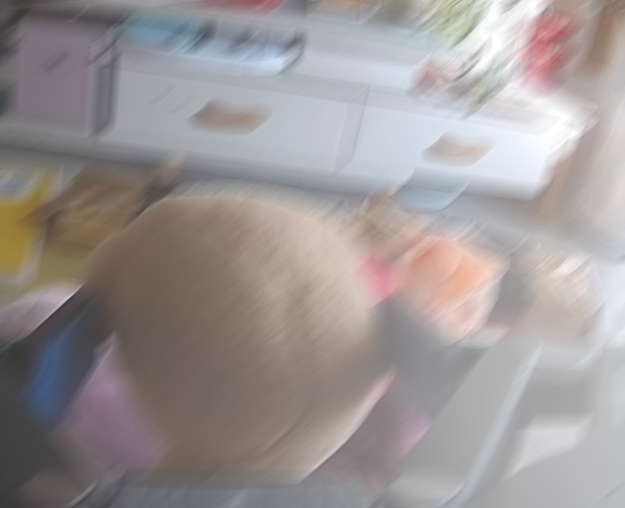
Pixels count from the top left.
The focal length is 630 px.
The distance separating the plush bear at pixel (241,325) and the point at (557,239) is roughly 163 centimeters.
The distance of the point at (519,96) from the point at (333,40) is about 53 centimeters.
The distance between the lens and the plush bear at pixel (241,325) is 12 centimeters.
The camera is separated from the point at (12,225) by 43 centimeters.
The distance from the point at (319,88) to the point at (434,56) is 27 centimeters.
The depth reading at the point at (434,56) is 135 centimeters.
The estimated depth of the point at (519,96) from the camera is 151 centimeters.
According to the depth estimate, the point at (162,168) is 144 centimeters from the camera.
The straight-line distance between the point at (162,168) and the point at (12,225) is 104 centimeters.
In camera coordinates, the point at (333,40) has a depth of 133 centimeters.
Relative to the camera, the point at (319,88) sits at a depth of 135 centimeters.
